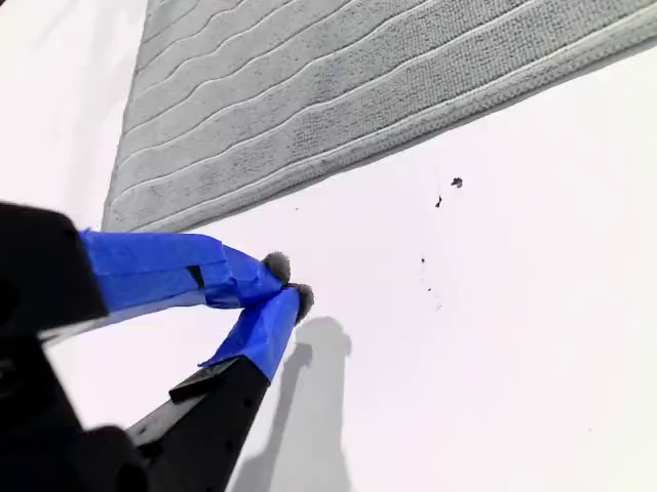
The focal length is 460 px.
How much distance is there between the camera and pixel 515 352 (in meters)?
0.13

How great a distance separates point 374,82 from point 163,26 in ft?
0.64

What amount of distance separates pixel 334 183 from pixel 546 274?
0.09 meters

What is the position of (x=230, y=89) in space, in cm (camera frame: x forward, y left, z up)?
(24.3, 5.3, 8.2)

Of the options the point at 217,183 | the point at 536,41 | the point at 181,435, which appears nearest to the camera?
the point at 181,435

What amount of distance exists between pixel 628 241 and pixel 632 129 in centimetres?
3.3

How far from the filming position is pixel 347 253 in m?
0.17

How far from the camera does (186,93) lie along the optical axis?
0.27 m

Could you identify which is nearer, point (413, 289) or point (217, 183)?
point (413, 289)

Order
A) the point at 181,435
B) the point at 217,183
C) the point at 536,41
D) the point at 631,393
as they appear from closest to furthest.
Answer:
the point at 181,435 < the point at 631,393 < the point at 536,41 < the point at 217,183

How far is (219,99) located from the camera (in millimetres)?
246

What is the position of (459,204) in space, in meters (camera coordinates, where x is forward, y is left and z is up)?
(0.152, -0.042, 0.013)

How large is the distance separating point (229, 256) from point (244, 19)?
0.20 m

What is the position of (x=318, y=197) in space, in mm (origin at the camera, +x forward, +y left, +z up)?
(187, 5, 19)

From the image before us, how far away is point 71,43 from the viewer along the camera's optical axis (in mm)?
389

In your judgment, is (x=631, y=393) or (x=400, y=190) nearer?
(x=631, y=393)

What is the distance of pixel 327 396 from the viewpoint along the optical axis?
155mm

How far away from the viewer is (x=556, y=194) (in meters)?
0.14

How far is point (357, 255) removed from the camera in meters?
0.17

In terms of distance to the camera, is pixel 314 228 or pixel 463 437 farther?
pixel 314 228

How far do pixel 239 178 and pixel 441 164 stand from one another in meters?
0.10

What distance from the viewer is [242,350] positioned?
106 mm

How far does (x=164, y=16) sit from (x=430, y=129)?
0.24 metres
